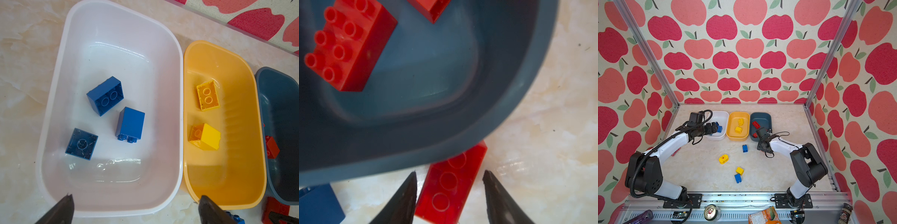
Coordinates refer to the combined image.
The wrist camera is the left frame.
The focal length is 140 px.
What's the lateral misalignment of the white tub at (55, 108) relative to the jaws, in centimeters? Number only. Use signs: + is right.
-8.6
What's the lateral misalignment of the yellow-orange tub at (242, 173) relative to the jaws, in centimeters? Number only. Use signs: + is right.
19.8
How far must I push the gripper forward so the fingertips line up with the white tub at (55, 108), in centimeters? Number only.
8.3
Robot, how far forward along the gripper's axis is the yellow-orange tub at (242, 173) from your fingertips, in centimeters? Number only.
12.7
